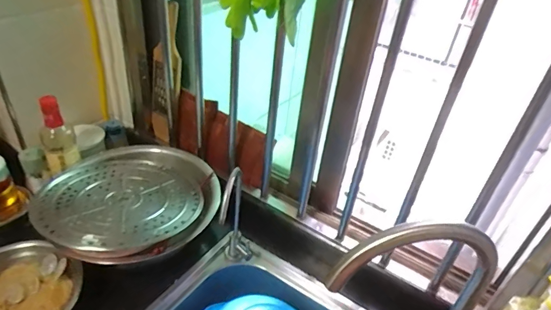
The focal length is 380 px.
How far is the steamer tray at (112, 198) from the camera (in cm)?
78.5
